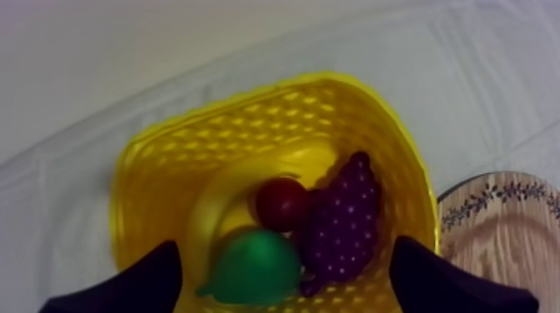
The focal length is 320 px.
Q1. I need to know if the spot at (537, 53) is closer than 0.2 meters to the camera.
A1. No

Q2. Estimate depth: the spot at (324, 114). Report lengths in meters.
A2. 0.303

